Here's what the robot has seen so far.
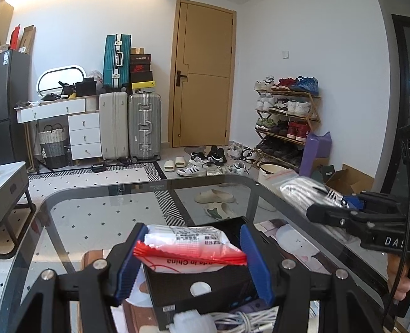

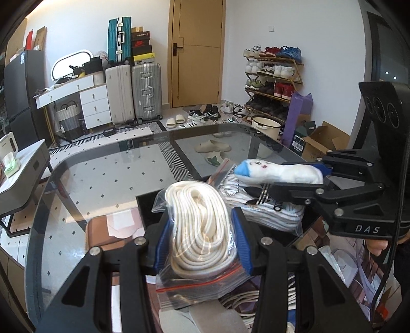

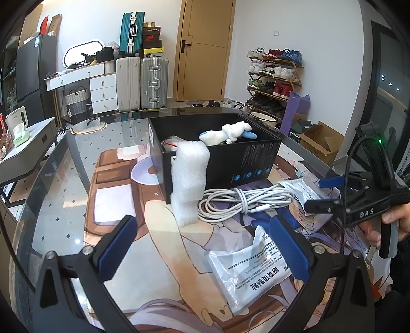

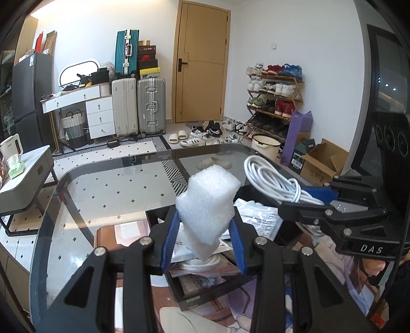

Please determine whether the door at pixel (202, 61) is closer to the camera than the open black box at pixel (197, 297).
Nope.
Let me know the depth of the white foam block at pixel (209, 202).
0.09 metres.
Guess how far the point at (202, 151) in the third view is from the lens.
0.12 metres.
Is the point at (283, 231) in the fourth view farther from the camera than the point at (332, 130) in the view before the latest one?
Nope.
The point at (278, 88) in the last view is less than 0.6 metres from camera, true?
Nope.
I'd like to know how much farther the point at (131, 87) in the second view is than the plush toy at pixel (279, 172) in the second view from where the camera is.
1.35 metres.
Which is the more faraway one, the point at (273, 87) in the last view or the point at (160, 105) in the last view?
The point at (160, 105) in the last view.
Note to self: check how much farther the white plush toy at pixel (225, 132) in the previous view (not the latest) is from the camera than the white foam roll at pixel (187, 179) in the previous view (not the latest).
0.14 metres.
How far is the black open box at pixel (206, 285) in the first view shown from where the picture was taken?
0.24 metres.
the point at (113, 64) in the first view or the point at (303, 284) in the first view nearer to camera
The point at (303, 284) in the first view.
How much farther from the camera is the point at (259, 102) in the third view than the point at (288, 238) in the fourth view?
1.56 metres.
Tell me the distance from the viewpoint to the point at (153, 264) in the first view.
0.09 metres.
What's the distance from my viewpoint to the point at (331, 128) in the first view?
1.40 metres.
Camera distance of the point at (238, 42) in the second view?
1.73 metres.
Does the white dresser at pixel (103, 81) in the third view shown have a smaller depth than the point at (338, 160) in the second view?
Nope.
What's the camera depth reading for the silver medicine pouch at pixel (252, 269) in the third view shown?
0.13 metres.
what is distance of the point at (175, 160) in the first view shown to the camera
1.97 metres.
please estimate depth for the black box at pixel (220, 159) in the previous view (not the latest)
0.18 metres.
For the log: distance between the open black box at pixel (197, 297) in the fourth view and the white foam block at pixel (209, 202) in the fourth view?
0.09 metres.
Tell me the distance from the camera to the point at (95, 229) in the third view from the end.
0.19 metres.
